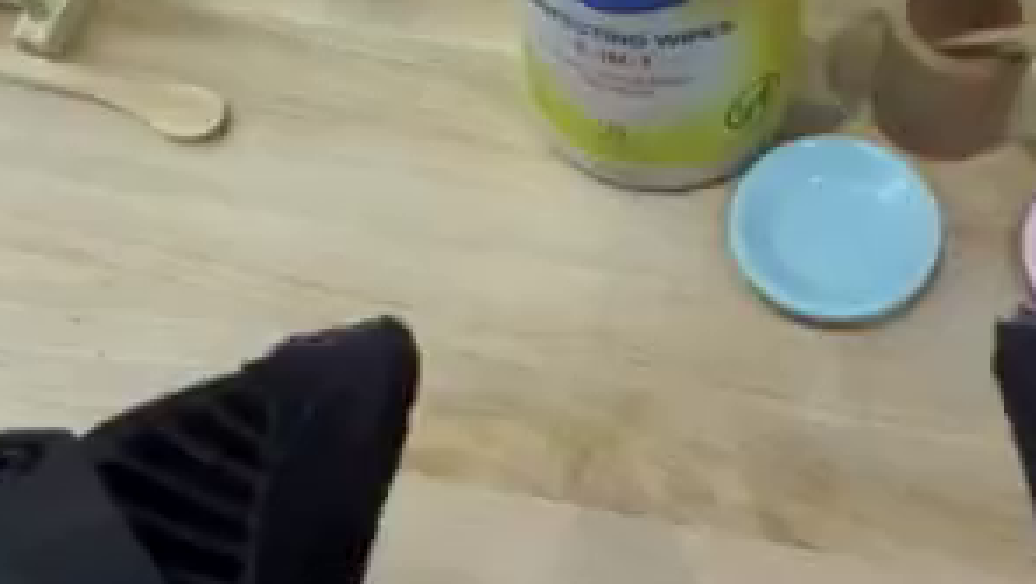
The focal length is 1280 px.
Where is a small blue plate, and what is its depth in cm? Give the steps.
Pixel: (834, 208)
Edge pixels: (729, 230), (939, 230)
Size in pixels = 939 - 729 = 210 px
Actual size ≈ 7.8 cm
Distance from the camera = focal length × actual size / size in pixels = 1280 × 7.8 / 210 = 47.5 cm
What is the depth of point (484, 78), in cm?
53.1
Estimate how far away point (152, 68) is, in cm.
53.2
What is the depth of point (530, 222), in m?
0.498
